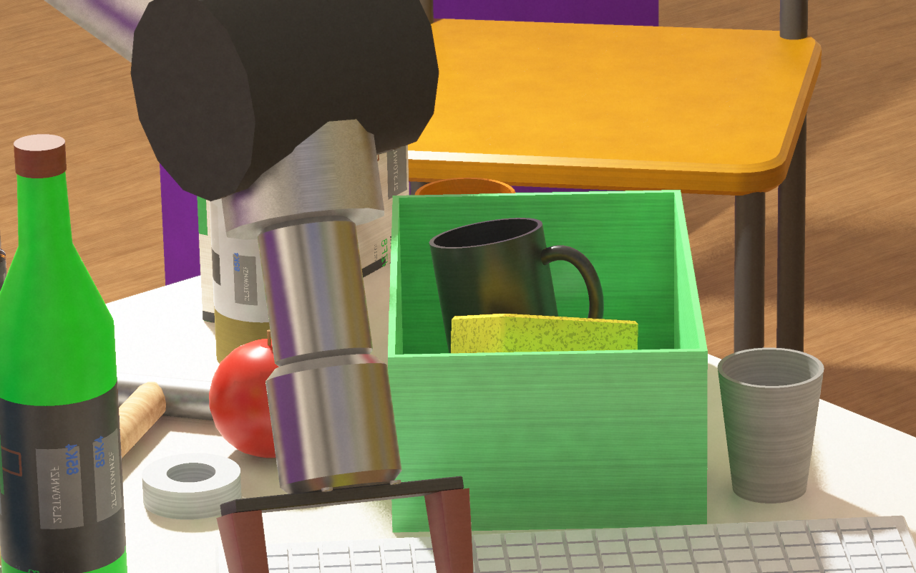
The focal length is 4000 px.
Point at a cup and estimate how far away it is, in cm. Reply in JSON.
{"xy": [770, 420], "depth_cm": 254.8}
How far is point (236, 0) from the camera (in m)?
1.771
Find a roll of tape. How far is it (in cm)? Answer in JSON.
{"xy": [190, 485], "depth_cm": 257.3}
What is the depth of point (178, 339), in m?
2.863
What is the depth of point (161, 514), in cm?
257.6
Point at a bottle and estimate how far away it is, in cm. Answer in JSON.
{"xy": [56, 389], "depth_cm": 235.9}
